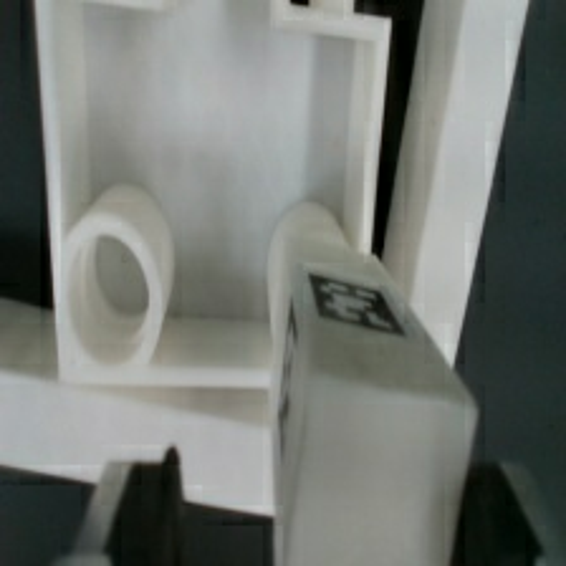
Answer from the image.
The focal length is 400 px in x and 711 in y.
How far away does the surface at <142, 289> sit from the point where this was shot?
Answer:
About 153 mm
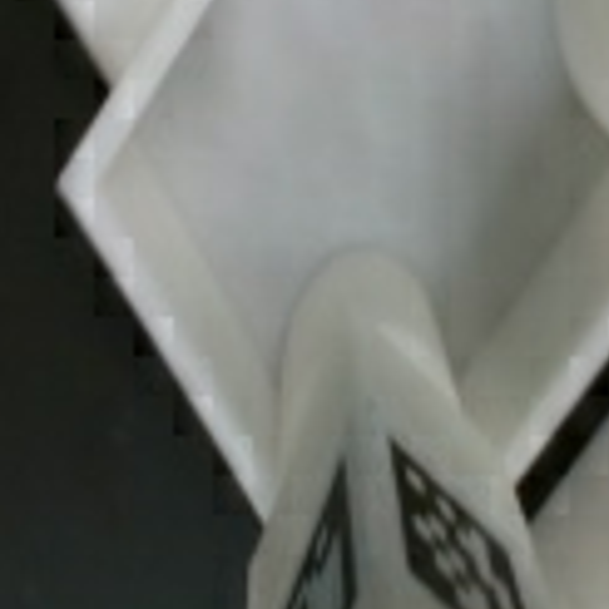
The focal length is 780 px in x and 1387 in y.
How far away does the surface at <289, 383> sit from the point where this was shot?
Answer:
About 142 mm
